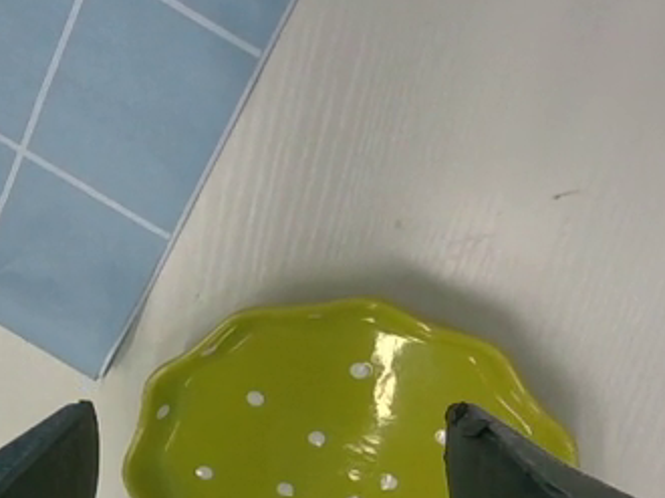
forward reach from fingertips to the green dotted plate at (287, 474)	8.8cm
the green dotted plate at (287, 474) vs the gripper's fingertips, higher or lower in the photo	lower
